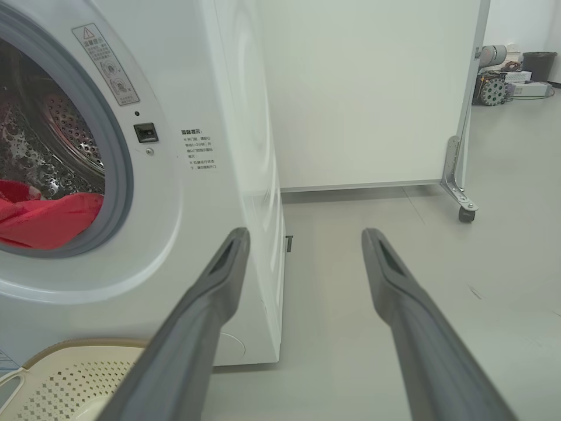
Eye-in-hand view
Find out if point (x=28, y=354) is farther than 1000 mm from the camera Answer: No
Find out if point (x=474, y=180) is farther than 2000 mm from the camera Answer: No
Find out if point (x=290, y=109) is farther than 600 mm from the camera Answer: Yes
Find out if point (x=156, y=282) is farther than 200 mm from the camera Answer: Yes
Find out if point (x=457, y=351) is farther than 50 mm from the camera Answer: Yes
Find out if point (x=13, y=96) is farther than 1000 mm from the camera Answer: No
